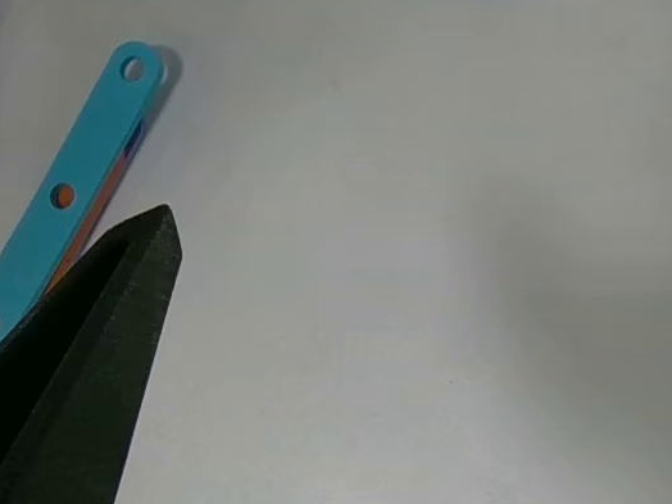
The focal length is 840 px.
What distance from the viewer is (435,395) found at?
26.0cm

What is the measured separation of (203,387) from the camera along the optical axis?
0.284m

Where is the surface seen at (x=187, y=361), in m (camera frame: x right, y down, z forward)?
(-0.048, 0.037, 0.287)

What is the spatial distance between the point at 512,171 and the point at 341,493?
0.116m

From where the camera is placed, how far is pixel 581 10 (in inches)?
10.53

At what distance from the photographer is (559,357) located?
0.251 m

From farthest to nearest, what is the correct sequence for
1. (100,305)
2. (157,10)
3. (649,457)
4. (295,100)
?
(157,10), (295,100), (649,457), (100,305)

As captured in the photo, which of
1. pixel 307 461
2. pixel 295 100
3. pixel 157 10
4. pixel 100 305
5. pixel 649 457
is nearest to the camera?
pixel 100 305

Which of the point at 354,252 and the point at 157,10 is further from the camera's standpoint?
the point at 157,10

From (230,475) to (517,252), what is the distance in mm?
118

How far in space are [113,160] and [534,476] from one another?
175 mm

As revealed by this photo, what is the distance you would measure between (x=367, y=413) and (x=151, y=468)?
76mm

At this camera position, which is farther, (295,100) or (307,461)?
(295,100)

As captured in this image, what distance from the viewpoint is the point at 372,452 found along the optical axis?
0.263m

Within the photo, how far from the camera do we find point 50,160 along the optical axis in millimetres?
316

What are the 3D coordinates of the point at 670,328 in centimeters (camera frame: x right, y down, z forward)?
(10.1, 2.3, 24.2)

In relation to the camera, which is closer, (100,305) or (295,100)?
(100,305)

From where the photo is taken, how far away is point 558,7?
0.886 feet

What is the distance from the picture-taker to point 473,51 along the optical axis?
0.905 ft

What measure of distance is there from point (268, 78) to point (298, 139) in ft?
0.082

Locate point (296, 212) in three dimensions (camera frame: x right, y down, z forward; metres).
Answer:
(-0.012, -0.013, 0.284)

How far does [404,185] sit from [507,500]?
0.345 ft

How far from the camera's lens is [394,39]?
11.22 inches
